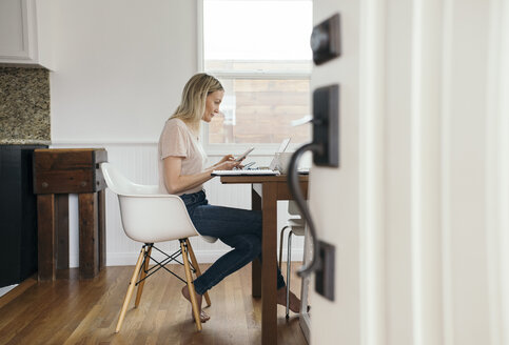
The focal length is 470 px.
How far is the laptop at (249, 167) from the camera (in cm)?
207.2
